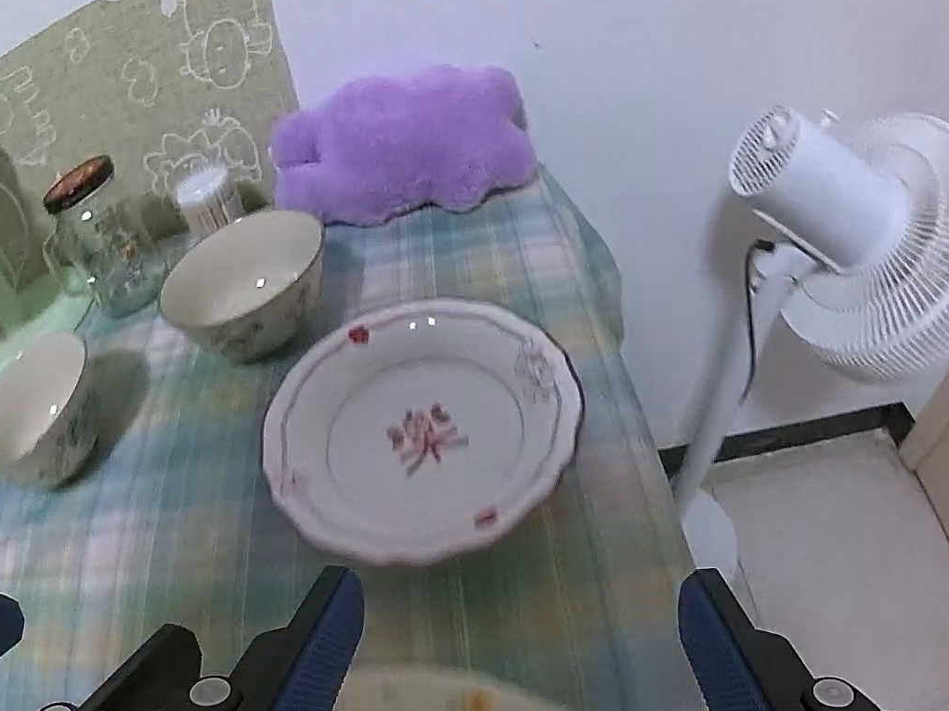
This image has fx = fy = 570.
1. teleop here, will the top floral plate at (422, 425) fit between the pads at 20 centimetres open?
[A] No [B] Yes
[B]
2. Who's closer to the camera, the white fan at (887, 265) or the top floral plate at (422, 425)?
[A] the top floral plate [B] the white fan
[A]
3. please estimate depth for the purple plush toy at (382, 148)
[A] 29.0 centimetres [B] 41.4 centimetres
[B]
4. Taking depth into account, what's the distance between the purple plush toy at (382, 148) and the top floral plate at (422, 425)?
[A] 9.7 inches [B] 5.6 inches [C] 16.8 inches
[A]
